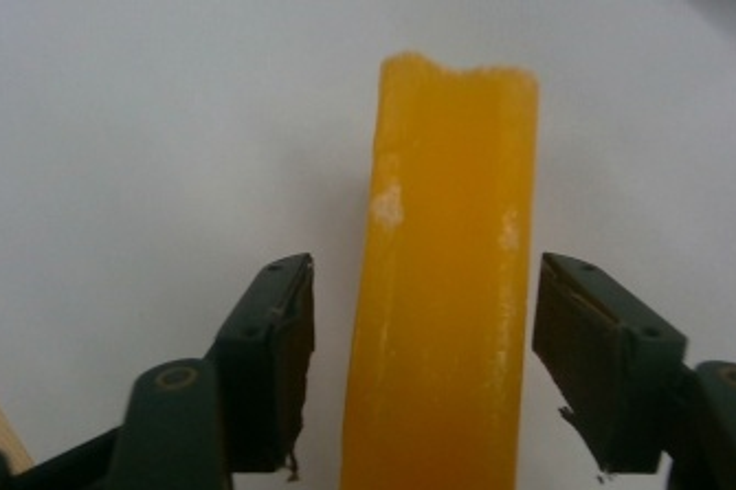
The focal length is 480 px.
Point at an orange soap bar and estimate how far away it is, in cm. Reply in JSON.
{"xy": [436, 354], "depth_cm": 7.6}
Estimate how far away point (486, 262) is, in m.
0.077
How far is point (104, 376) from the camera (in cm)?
13.8
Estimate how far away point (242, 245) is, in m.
0.144
